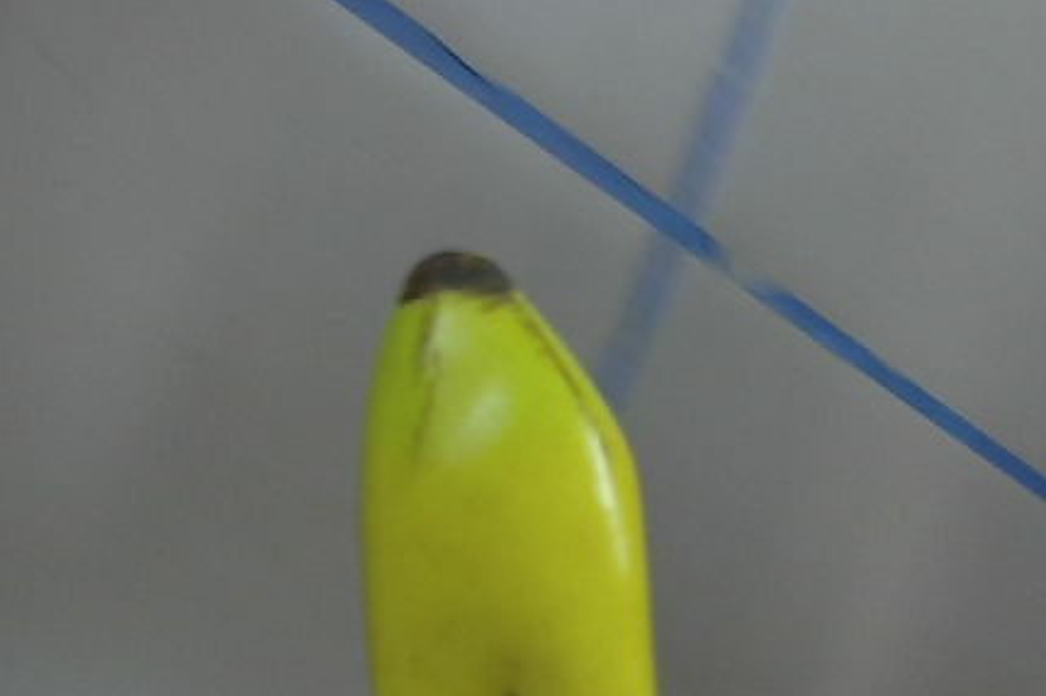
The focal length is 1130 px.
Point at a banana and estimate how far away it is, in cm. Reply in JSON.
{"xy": [507, 595], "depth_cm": 11.9}
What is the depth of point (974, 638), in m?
0.54
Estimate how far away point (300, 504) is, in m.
0.35
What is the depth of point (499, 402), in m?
0.12
